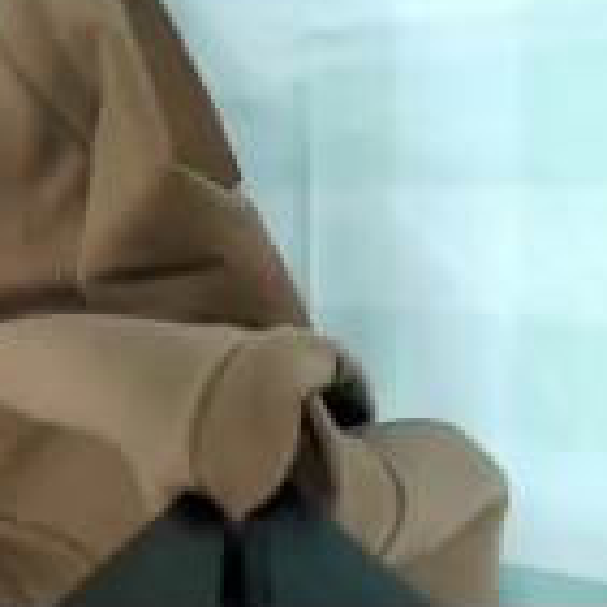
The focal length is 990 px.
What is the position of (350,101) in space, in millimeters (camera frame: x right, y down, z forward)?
(16, -68, 333)

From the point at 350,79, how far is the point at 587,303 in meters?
0.11

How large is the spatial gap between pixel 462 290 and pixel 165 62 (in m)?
0.12

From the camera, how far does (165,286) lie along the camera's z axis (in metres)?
0.33

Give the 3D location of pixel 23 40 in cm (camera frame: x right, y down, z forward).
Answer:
(-9.5, -8.9, 32.9)

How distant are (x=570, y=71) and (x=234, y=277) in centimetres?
12.1

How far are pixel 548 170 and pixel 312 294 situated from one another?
90 mm

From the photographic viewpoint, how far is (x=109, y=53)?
0.32 meters

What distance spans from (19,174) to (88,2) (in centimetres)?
6.4

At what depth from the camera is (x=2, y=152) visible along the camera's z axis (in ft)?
1.11

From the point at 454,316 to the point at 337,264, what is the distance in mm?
44

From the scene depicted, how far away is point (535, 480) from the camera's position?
0.32m

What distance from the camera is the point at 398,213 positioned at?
329 millimetres

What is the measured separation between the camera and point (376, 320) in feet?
1.10

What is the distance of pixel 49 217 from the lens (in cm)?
34.3

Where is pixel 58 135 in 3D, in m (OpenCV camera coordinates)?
(-0.084, -0.058, 0.335)

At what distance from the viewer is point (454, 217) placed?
321 millimetres

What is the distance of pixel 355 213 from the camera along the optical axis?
33.6 centimetres
